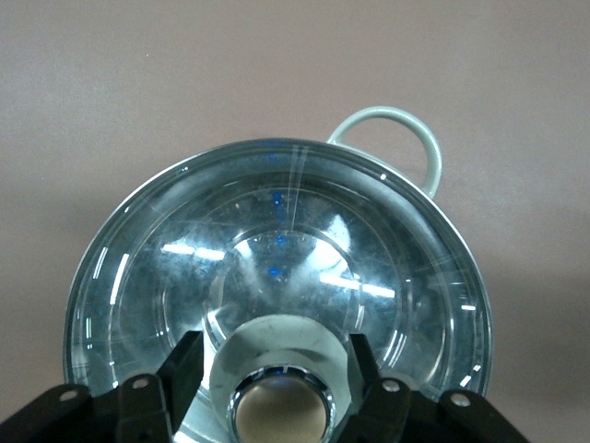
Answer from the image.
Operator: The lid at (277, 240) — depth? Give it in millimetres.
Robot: about 254 millimetres
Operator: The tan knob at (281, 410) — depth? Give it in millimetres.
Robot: about 141 millimetres
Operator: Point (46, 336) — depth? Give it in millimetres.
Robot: about 328 millimetres
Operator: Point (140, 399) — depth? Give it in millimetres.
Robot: about 103 millimetres
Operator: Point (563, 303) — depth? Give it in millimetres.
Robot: about 347 millimetres
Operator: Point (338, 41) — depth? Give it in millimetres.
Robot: about 320 millimetres
